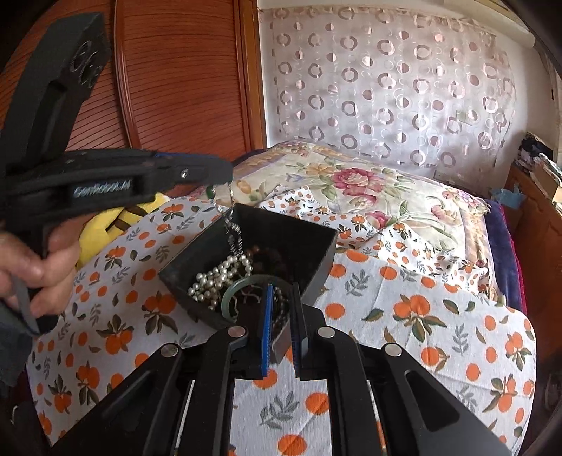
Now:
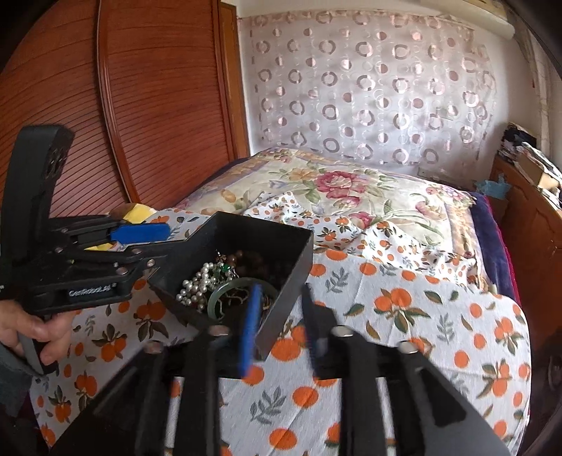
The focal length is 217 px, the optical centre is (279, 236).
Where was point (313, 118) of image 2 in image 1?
[332, 114]
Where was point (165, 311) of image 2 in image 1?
[175, 305]
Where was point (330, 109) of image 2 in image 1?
[349, 105]
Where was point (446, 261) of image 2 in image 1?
[459, 268]
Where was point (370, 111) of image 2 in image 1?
[389, 109]
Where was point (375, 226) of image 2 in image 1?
[392, 227]
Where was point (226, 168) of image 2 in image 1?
[243, 158]
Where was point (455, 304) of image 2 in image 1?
[471, 315]
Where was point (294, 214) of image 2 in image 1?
[310, 209]
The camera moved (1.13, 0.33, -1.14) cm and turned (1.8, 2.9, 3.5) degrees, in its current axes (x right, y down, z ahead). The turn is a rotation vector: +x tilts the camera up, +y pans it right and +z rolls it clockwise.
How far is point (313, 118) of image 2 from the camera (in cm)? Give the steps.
Same point in image 1: (332, 114)
Lens distortion: too large to triangulate
Estimated depth ≈ 179.6 cm
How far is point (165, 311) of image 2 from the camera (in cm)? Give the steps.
Same point in image 1: (175, 305)
Lens distortion: too large to triangulate
Estimated depth ≈ 21.8 cm
